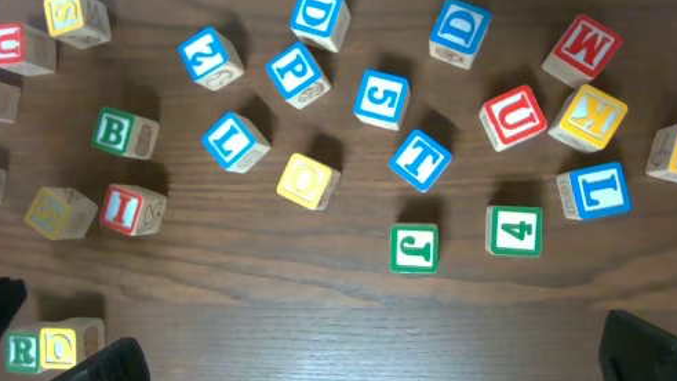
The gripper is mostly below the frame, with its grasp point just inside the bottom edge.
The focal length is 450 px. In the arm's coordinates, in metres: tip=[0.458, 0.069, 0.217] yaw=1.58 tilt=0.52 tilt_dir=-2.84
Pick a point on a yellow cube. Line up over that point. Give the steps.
Yellow cube: at (593, 111)
Where the gripper would land: (408, 274)
Gap right in the picture: about 0.113 m
Gap up in the picture: about 0.101 m
Picture right, in the arm's axes = (cos(yaw), sin(yaw)) = (cos(1.58), sin(1.58)) = (-0.009, 1.000)
Picture up, in the arm's axes = (-sin(yaw), cos(yaw)) = (-1.000, -0.009)
Move = gap right * picture right + gap up * picture up = 0.113 * (-0.009, 1.000) + 0.101 * (-1.000, -0.009) = (-0.102, 0.112) m
Target = tip + move = (0.458, 0.069) + (-0.102, 0.112) = (0.356, 0.181) m
Distance to move = sqrt((-0.102)^2 + 0.112^2) = 0.151 m
Lined up already (within 0.02 m)? 0.151 >= 0.02, so no
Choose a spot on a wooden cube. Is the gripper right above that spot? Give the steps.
Wooden cube: at (76, 13)
Where the gripper would land: (408, 274)
Gap right in the picture: about -0.241 m
Gap up in the picture: about 0.185 m
Picture right, in the arm's axes = (cos(yaw), sin(yaw)) = (cos(1.58), sin(1.58)) = (-0.009, 1.000)
Picture up, in the arm's axes = (-sin(yaw), cos(yaw)) = (-1.000, -0.009)
Move = gap right * picture right + gap up * picture up = -0.241 * (-0.009, 1.000) + 0.185 * (-1.000, -0.009) = (-0.183, -0.243) m
Target = tip + move = (0.458, 0.069) + (-0.183, -0.243) = (0.275, -0.174) m
Distance to move = sqrt((-0.183)^2 + (-0.243)^2) = 0.304 m
Lined up (within 0.02 m)? 0.304 >= 0.02, so no
